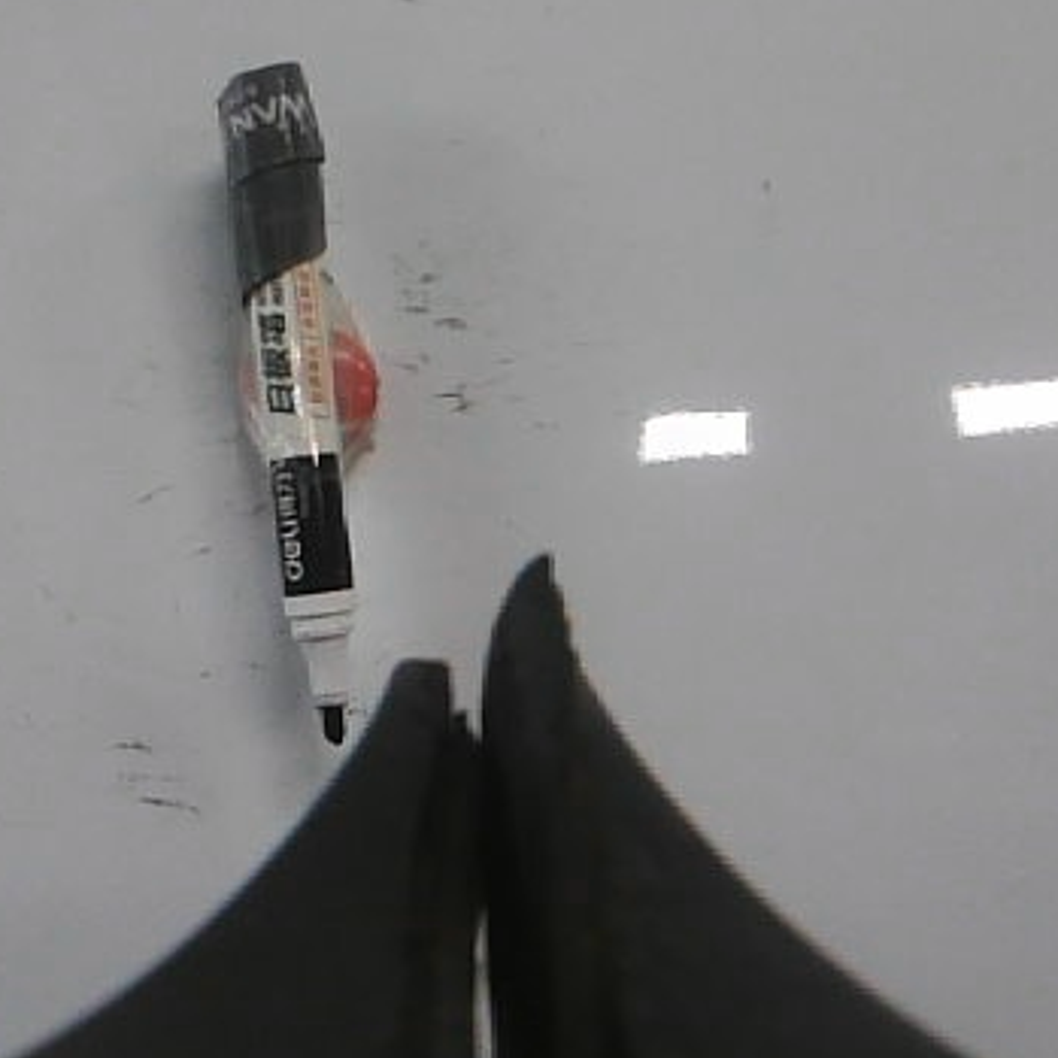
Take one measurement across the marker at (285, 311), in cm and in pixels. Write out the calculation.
Actual span ≈ 13.5 cm
Edge pixels: (265, 68), (319, 715)
Apparent span = √((319 - 265)² + (715 - 68)²) = 649 px
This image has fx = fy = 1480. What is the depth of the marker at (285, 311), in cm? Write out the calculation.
Distance = focal length × actual span / apparent span = 1480 × 13.5 / 649 = 30.8 cm
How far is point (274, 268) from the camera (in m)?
0.298
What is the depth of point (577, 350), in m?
0.327
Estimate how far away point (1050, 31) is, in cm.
32.9
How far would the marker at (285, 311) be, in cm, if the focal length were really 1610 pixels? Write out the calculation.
Distance = focal length × actual span / apparent span = 1610 × 13.5 / 649 = 33.5 cm
